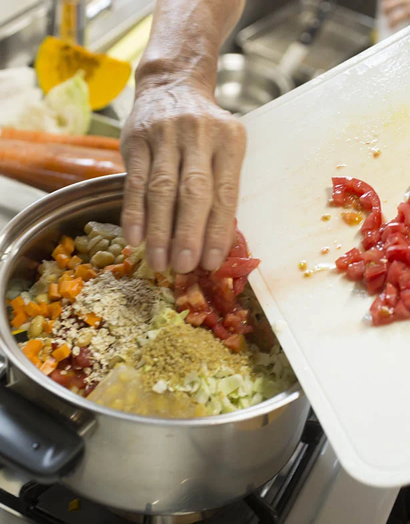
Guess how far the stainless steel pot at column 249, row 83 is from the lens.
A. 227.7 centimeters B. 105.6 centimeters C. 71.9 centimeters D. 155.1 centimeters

D

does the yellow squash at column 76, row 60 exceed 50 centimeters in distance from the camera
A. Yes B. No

A

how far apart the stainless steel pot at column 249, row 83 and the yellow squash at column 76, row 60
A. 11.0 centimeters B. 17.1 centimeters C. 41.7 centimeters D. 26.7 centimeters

C

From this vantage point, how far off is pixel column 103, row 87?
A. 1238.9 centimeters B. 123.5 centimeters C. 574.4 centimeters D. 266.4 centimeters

B

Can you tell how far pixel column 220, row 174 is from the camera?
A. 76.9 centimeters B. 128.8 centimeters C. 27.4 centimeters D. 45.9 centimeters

A

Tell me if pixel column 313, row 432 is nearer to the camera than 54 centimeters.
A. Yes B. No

B

